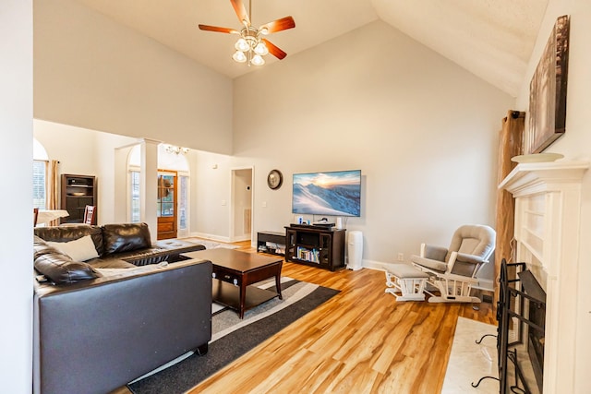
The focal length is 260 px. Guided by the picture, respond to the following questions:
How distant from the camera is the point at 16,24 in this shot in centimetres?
122

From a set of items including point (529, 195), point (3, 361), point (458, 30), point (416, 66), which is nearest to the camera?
point (3, 361)

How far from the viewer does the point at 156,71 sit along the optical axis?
513 centimetres

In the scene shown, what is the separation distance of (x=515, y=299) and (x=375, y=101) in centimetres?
349

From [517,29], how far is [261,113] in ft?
15.7

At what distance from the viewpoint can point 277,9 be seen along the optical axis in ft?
13.6

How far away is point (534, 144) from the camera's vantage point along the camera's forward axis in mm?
1915

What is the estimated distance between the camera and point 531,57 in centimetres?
222

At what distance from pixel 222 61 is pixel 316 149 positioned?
3.04 m

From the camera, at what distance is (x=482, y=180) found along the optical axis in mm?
3529

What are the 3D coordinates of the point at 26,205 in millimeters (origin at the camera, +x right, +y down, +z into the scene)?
(-1328, 41, 1267)

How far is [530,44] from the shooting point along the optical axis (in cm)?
212

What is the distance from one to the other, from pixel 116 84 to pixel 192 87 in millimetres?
1537

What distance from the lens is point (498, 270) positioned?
282 centimetres

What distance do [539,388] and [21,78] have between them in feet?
10.0

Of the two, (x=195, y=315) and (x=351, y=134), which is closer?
(x=195, y=315)

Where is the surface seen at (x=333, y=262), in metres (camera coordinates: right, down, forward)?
(0.66, 1.12, 4.40)

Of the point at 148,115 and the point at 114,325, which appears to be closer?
the point at 114,325

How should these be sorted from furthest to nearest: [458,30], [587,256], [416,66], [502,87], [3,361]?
[416,66]
[502,87]
[458,30]
[3,361]
[587,256]

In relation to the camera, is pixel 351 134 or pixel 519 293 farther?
pixel 351 134

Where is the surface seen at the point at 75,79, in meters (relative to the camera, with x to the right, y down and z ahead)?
(-3.52, -1.88, 4.11)

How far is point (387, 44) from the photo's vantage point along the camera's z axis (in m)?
4.31

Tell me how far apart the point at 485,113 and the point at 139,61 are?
232 inches
